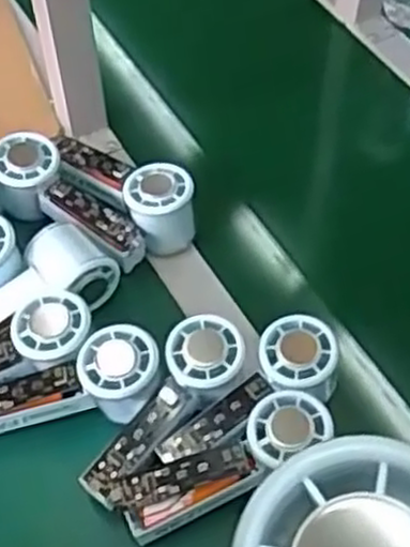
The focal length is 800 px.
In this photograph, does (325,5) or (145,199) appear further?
(325,5)

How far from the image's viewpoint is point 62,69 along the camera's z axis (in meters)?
0.87

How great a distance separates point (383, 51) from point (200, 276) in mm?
353

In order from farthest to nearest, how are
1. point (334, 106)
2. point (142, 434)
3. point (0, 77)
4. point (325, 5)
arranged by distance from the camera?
point (334, 106) > point (325, 5) > point (0, 77) > point (142, 434)

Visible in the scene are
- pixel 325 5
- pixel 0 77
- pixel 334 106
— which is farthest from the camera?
pixel 334 106

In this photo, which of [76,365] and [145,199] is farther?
[145,199]

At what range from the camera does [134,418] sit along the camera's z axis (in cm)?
57.8

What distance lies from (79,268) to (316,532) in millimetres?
478

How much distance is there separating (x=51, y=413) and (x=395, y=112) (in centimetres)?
60.1

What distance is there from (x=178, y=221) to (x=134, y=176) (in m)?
0.05

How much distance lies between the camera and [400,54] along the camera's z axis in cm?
85.1

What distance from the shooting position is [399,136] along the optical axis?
3.282ft

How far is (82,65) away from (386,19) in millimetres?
340

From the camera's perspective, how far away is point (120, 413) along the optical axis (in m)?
0.58

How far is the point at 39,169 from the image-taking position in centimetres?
68.0

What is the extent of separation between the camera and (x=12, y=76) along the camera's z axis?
82.6 cm

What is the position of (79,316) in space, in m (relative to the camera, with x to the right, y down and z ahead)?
(-0.091, 0.031, 0.590)

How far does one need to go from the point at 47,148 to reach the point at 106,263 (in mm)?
124

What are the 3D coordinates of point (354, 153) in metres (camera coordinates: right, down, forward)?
(0.197, -0.158, 1.043)

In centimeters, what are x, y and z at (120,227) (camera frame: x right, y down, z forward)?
(-7.0, -3.8, 66.8)

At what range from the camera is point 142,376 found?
0.57m

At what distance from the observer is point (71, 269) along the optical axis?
63.9 centimetres

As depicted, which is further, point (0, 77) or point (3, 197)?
point (0, 77)
